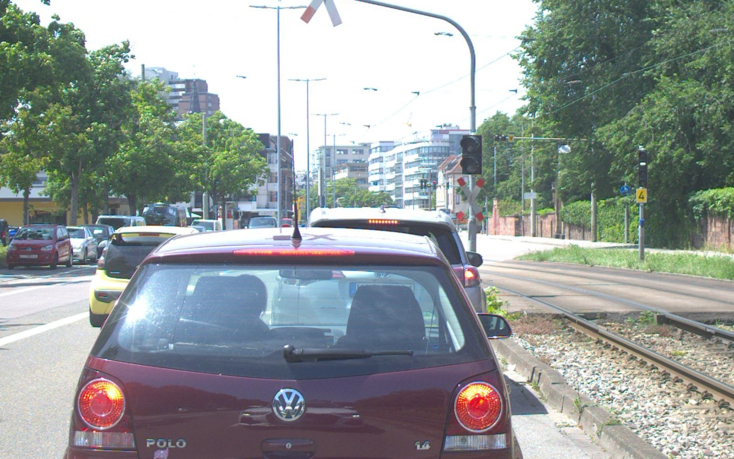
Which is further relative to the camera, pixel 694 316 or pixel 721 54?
pixel 721 54

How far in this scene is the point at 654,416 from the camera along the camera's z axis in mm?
12722

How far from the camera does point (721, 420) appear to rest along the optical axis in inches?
489

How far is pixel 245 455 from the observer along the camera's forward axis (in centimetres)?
514

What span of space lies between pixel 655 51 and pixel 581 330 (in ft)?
166

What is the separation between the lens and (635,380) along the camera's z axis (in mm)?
15547

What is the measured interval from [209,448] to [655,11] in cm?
7106

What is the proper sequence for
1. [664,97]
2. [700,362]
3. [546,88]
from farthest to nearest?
[546,88] → [664,97] → [700,362]

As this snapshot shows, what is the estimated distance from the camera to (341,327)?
5235mm

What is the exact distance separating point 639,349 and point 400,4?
1290cm

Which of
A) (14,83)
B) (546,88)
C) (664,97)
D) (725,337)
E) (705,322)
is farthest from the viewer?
(546,88)

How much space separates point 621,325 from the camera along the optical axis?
24.0 metres

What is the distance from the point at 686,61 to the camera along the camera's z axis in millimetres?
69637

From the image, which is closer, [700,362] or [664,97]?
[700,362]

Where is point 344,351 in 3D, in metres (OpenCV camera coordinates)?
(-0.07, 0.40, 5.36)

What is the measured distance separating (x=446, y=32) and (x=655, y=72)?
118ft

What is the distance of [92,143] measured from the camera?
7049 cm

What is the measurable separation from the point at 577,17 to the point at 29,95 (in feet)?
91.3

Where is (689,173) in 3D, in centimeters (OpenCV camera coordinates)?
(1360, -236, 6777)

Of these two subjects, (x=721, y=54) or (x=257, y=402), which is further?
(x=721, y=54)

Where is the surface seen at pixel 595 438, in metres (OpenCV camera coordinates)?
(1.67, 1.52, 11.69)

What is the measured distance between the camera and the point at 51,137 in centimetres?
6262

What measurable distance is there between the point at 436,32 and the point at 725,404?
24476 millimetres
